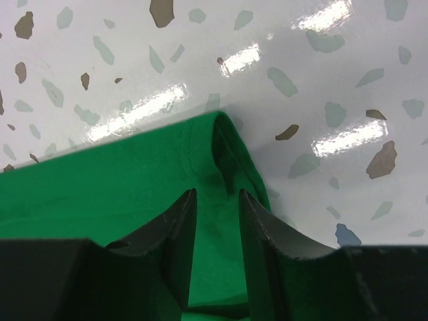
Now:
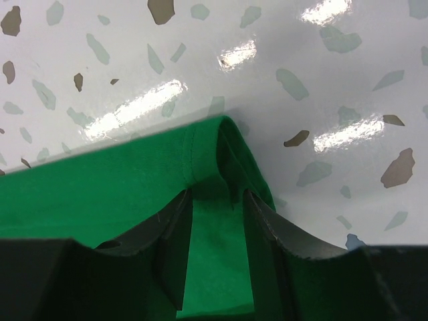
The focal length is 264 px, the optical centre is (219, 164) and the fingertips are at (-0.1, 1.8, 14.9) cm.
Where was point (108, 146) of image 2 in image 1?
[111, 141]
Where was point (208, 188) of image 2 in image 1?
[205, 180]
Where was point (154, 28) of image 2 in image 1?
[155, 31]
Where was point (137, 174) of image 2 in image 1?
[139, 166]
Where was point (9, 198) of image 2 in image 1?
[17, 192]
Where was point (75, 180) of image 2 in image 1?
[81, 173]
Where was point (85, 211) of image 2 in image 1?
[90, 203]
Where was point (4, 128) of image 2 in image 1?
[14, 124]
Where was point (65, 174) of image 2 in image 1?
[71, 168]
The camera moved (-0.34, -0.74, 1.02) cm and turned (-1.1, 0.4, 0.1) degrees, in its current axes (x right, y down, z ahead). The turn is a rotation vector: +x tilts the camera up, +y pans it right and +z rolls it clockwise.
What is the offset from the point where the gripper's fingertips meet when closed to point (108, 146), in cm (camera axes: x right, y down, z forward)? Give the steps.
Match in image 1: (111, 141)
Lens distortion: small
With the camera's turn undone = (111, 141) rotated by (1.1, -0.4, -0.1) degrees = (109, 136)
Parallax in y = 136 − 146 = -10 px
Pixels from centre = 136 − 164 = -28 px
Depth = (focal length × move down − pixels from centre × move ahead) ÷ parallax = (264 × (-0.74) − (-28) × 1.02) ÷ (-10) = (-195.36 − (-28.56)) ÷ (-10) = -166.8 ÷ (-10) = 16.7 cm
Right of the camera = (x − centre x) × depth ÷ focal length = (108 − 219) × 16.7 ÷ 264 = -7.0 cm
Down from the camera = (y − centre y) × depth ÷ focal length = (146 − 164) × 16.7 ÷ 264 = -1.1 cm
Offset = (right, down, depth) − fingertips = (-7.0, -1.1, 16.7) − (-0.1, 1.8, 14.9) = (-6.9, -2.9, 1.8) cm
Would closing now pinch that exact spot? no
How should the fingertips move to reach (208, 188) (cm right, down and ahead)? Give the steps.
Match in image 1: (205, 180)
Lens distortion: small
With the camera's turn undone = (205, 180) rotated by (1.1, -0.4, -0.1) degrees = (203, 175)
Parallax in y = 175 − 188 = -13 px
Pixels from centre = 175 − 164 = 11 px
Depth = (focal length × move down − pixels from centre × move ahead) ÷ parallax = (264 × (-0.74) − 11 × 1.02) ÷ (-13) = (-195.36 − 11.22) ÷ (-13) = -206.58 ÷ (-13) = 15.9 cm
Right of the camera = (x − centre x) × depth ÷ focal length = (208 − 219) × 15.9 ÷ 264 = -0.7 cm
Down from the camera = (y − centre y) × depth ÷ focal length = (188 − 164) × 15.9 ÷ 264 = 1.4 cm
Offset = (right, down, depth) − fingertips = (-0.7, 1.4, 15.9) − (-0.1, 1.8, 14.9) = (-0.6, -0.4, 1.0) cm
Would closing now pinch that exact spot? maybe
